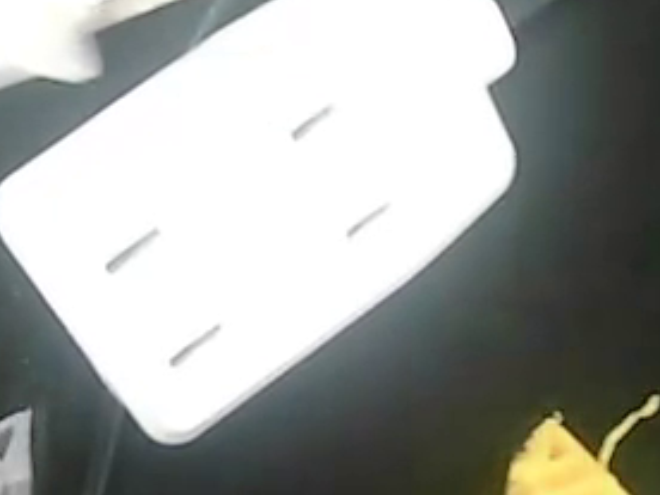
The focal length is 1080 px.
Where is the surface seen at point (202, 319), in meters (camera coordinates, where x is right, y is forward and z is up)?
(-0.012, 0.106, -0.007)

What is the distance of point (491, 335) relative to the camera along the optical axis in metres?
0.139

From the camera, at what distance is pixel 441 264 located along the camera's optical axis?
13.6cm

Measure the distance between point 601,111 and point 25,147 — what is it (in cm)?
6.8

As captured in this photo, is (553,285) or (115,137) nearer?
(115,137)

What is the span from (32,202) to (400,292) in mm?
51

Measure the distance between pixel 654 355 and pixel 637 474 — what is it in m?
0.016

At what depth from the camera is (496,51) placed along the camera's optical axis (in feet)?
0.388

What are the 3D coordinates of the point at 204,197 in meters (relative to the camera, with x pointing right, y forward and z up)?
(-0.012, 0.104, 0.005)

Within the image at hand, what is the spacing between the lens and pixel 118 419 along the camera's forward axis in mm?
129

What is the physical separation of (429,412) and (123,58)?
0.189 ft

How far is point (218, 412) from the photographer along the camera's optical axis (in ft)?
0.357

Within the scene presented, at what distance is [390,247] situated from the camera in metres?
0.112

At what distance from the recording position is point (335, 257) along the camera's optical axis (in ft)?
0.361

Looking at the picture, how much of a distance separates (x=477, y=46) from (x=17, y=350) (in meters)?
0.062

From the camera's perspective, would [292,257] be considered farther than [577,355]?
No

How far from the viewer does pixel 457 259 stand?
13.6cm

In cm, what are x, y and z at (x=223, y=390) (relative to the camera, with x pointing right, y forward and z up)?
(-1.0, 10.8, -1.4)

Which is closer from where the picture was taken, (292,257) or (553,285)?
(292,257)

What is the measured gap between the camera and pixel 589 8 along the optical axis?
13.5cm

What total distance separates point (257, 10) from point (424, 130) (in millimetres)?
24
